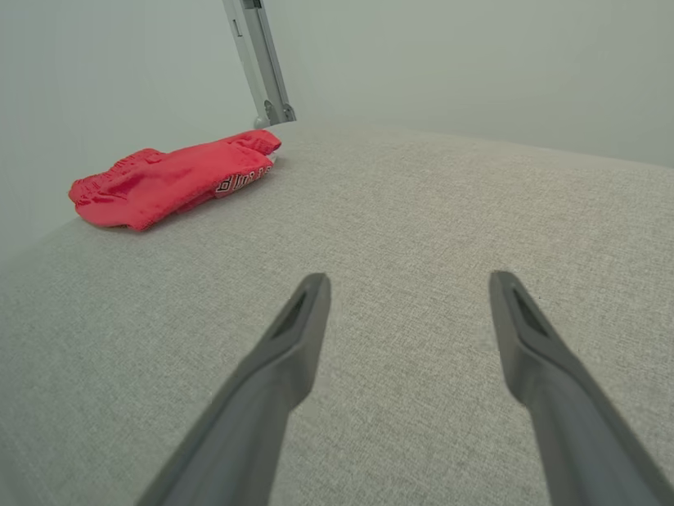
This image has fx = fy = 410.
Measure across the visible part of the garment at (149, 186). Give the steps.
Physical size ≈ 22.7 cm
Edge pixels: (80, 215), (273, 135)
Apparent size = √((273 − 80)² + (215 − 135)²) = 209 px
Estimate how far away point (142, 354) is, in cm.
26.8
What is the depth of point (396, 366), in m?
0.226
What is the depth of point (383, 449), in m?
0.194
